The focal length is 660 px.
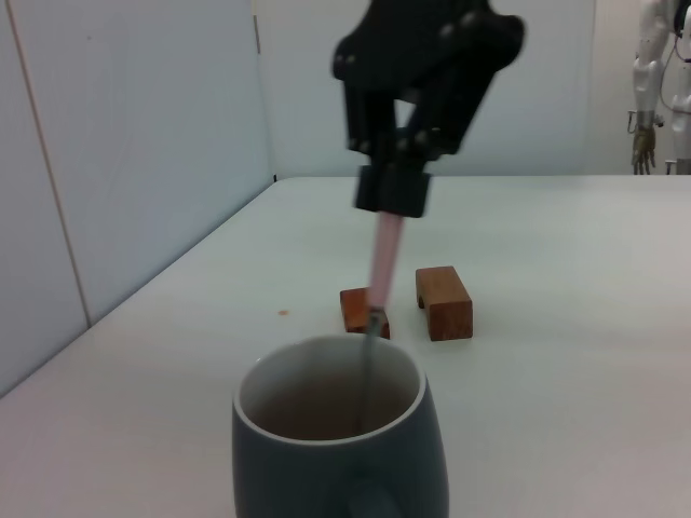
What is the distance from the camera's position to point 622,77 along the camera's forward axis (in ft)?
6.632

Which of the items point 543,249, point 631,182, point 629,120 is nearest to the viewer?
point 543,249

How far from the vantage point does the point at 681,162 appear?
186.7 cm

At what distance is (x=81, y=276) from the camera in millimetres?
510

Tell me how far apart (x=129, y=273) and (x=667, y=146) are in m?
1.930

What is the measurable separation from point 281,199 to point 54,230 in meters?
0.331

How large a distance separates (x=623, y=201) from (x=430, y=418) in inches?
19.28

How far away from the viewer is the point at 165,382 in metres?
0.437

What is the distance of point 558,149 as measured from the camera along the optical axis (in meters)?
0.763

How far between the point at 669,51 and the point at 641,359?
1.754 m

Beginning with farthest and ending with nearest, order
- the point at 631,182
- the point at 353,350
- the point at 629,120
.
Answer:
the point at 629,120
the point at 631,182
the point at 353,350

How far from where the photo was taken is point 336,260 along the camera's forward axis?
592 millimetres

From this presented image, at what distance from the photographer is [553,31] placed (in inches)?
27.95

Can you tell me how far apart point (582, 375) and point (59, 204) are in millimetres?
377

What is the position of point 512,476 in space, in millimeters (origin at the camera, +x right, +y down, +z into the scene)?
(86, 106, 327)

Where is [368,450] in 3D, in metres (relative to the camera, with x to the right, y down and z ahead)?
(0.011, 0.066, 0.229)

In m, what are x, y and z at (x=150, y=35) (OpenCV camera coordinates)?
(-0.164, -0.199, 0.582)

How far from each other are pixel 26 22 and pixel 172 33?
184mm

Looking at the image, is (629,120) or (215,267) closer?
(215,267)

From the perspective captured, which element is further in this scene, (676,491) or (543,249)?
(543,249)

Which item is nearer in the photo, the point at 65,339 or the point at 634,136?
the point at 65,339

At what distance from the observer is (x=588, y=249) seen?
1.836ft

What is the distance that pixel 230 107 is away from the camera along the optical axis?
2.396 ft
